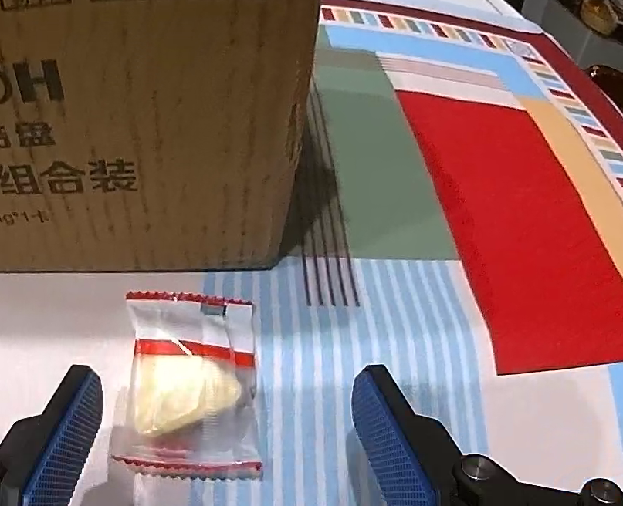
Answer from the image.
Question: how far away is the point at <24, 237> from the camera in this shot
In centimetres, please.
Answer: 13.9 cm

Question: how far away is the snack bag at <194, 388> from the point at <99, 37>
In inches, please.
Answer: 3.9 in

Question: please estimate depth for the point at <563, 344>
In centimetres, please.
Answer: 17.8 cm

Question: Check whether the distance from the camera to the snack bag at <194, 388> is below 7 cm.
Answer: no

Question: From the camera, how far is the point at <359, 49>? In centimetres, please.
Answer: 31.0 cm

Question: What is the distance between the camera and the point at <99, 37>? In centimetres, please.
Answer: 9.0 cm

